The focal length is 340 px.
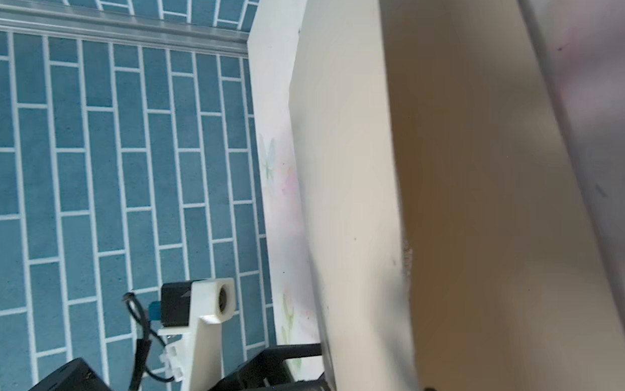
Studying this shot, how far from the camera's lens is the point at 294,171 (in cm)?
42.4

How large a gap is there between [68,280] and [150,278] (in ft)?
0.350

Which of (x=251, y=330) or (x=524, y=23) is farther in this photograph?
(x=251, y=330)

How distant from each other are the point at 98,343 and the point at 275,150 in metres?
0.396

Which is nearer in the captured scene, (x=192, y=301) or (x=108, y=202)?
(x=192, y=301)

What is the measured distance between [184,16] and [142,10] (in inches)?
2.37

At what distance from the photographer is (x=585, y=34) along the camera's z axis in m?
0.103

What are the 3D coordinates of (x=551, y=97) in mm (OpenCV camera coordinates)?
(89, -34, 115)

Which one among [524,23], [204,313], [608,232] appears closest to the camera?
[608,232]

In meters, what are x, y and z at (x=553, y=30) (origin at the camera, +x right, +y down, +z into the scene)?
(0.087, -0.055, 0.113)

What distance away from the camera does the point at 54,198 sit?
0.575 m

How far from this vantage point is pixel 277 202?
51.3 centimetres

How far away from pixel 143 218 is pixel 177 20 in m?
0.321

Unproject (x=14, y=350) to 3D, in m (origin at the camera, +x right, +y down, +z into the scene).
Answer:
(-0.417, 0.208, 0.538)

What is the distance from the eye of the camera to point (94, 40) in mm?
617

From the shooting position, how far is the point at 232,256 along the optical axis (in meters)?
0.646

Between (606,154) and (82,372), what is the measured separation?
0.306 metres

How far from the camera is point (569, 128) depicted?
10.8 centimetres

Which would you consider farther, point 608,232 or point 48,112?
point 48,112

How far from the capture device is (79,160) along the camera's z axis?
0.591 m

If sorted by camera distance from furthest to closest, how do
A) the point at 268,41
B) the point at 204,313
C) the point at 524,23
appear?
the point at 268,41
the point at 204,313
the point at 524,23

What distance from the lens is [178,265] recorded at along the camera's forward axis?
0.617 m

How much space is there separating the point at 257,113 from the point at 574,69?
526 mm
